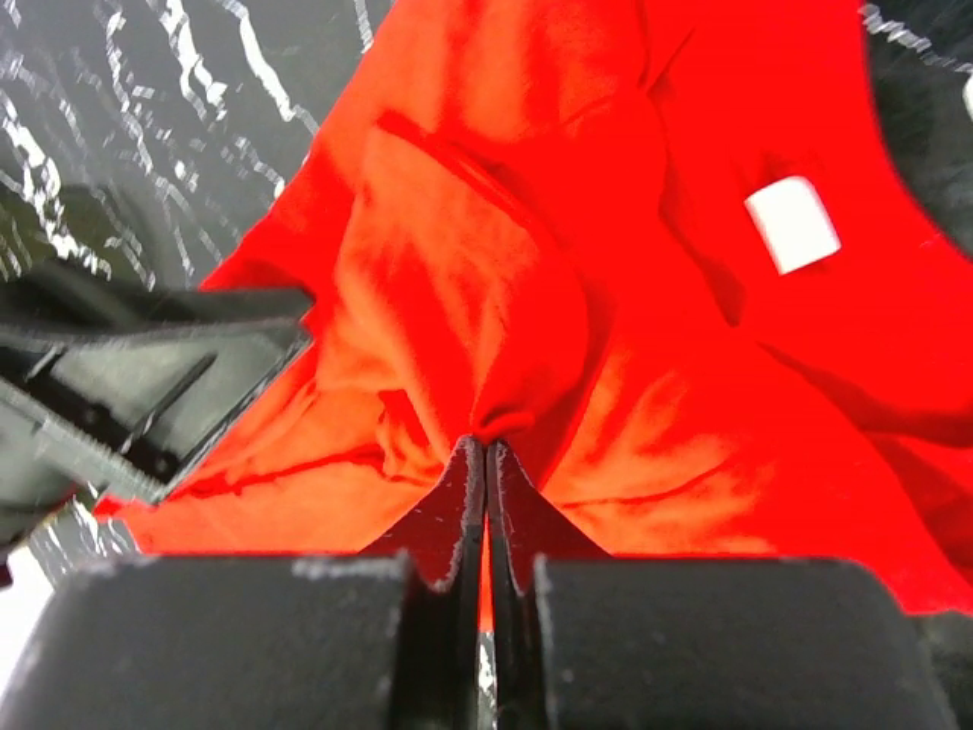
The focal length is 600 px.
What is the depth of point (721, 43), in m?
0.171
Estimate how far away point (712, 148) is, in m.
0.182
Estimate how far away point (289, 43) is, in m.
0.261
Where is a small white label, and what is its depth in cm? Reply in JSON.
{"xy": [791, 224], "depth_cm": 17.2}
